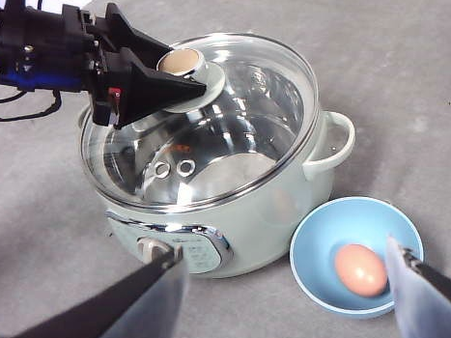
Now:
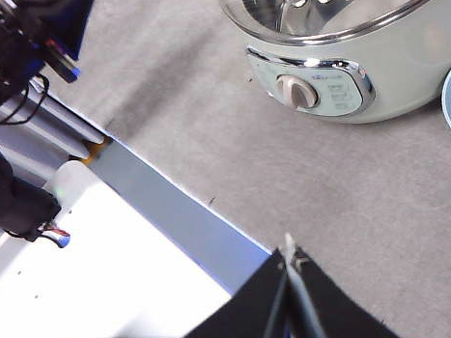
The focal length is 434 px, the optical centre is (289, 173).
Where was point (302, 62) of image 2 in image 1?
[163, 227]
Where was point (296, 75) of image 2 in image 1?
[157, 238]
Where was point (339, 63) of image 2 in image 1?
[198, 228]
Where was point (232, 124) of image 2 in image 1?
[87, 281]
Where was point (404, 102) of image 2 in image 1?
[259, 259]
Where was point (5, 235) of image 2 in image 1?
out of view
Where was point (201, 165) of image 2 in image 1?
hidden
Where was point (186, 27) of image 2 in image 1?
[44, 179]
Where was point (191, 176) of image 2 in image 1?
out of view
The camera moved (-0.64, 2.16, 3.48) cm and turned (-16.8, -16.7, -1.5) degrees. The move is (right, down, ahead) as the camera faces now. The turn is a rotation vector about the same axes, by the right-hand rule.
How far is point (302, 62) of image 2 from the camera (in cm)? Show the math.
In image 1: (163, 227)
Lens distortion: small
Without the rotation = (163, 227) rotated by (16.8, 16.7, 1.5) degrees = (294, 97)
Shift in y = 97 - 62 = 35 px
Pixels from centre = 97 - 173 = -76 px
Depth = (focal length * move down - pixels from centre * move ahead) / shift = (434 * 2.16 - (-76) * 3.48) / 35 = (937.44 - (-264.48)) / 35 = 1201.92 / 35 = 34.3 cm
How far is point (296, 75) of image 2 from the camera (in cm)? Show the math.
In image 1: (157, 238)
Lens distortion: small
Without the rotation = (157, 238) rotated by (16.8, 16.7, 1.5) degrees = (288, 107)
Shift in y = 107 - 75 = 32 px
Pixels from centre = 107 - 173 = -66 px
Depth = (focal length * move down - pixels from centre * move ahead) / shift = (434 * 2.16 - (-66) * 3.48) / 32 = (937.44 - (-229.68)) / 32 = 1167.12 / 32 = 36.5 cm
